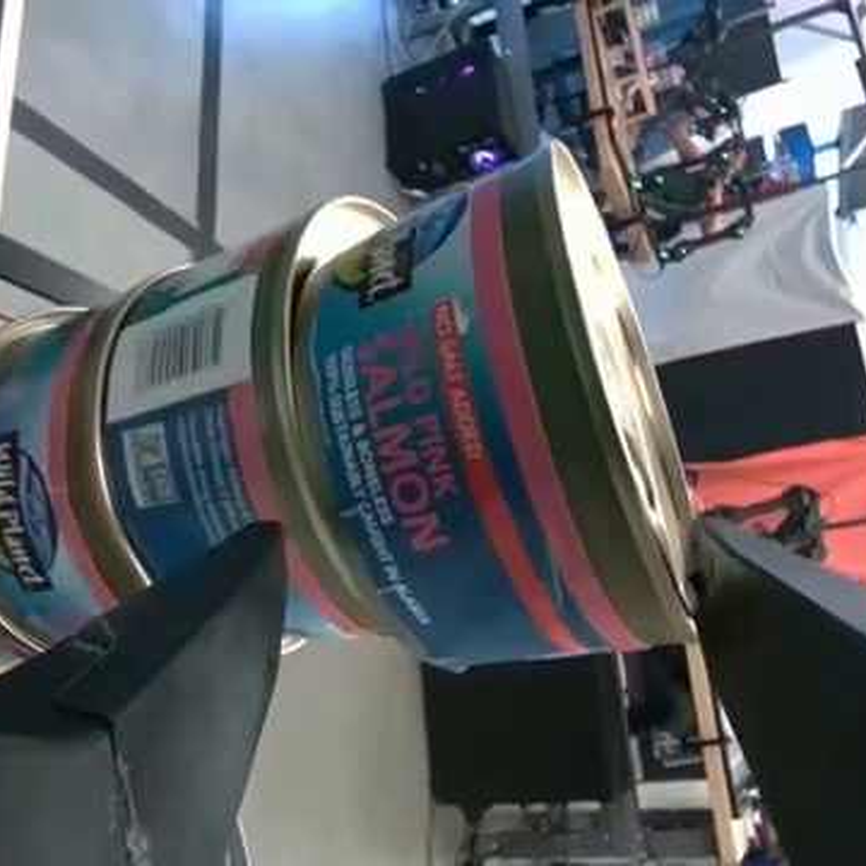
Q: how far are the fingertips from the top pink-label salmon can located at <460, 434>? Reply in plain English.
Roughly 1.9 cm.

